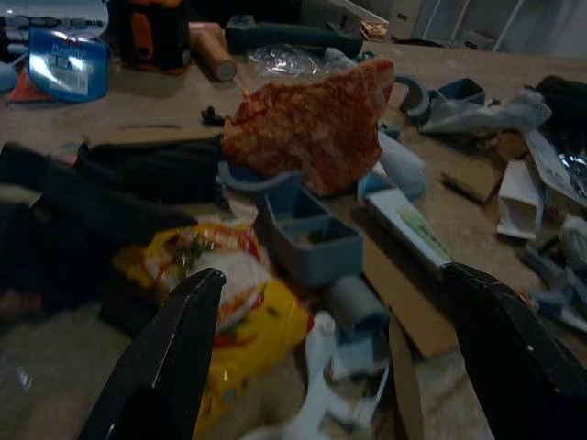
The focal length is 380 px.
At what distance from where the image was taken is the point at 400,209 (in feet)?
0.919

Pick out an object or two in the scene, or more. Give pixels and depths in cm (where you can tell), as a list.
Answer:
- red-orange patterned wrapper (312, 118): 30.6 cm
- yellow-red packet (229, 285)

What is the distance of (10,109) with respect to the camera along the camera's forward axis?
0.375 meters

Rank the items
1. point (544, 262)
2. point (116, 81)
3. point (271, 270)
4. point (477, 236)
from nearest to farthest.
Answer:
point (271, 270)
point (544, 262)
point (477, 236)
point (116, 81)

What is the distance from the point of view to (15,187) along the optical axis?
18.9cm

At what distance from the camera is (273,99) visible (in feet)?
1.175

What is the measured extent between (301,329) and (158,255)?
3.50 inches

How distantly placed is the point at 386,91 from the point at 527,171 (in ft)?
0.513

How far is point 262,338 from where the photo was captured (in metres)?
0.185

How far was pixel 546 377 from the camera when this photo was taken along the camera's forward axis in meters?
0.064

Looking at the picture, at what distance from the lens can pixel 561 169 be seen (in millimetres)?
349

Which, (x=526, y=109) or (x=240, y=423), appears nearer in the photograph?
(x=240, y=423)

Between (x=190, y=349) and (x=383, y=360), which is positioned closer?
(x=190, y=349)

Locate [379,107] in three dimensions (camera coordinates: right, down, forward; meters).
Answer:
(0.071, -0.096, 0.323)

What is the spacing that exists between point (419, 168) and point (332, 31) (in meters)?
0.338

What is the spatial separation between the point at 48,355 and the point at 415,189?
0.975 feet

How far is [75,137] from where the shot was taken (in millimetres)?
353

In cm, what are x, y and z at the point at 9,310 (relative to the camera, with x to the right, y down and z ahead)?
(-16.8, 5.4, 21.6)
